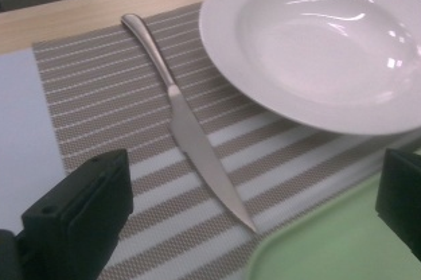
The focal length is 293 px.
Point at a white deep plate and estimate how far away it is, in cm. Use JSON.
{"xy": [332, 51], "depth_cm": 26.5}
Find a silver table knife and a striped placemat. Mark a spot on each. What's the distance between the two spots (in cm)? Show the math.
Silver table knife: pixel (191, 132), depth ≈ 21.0 cm
Striped placemat: pixel (107, 96), depth ≈ 22.6 cm
Offset across the image ≈ 7.4 cm
Depth offset = 22.6 − 21.0 = 1.6 cm
Total distance = √(offset across the image² + depth offset²) = √(7.4² + 1.6²) = 7.6 cm
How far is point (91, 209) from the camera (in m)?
0.069
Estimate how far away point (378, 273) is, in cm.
16.5
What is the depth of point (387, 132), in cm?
18.3
